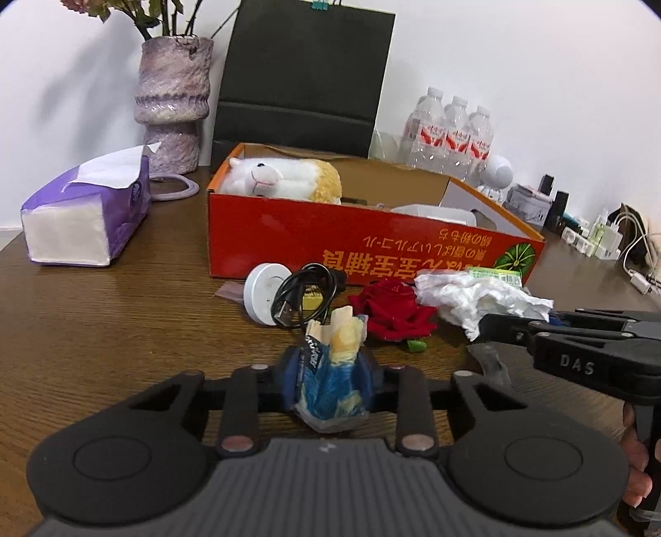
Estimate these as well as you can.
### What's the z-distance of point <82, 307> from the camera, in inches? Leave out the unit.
6.9

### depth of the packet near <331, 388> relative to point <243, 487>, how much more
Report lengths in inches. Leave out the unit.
3.0

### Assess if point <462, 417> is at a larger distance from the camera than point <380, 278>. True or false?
false

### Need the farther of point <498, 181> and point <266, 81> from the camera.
point <498, 181>

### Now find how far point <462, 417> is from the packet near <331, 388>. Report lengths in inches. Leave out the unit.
2.3

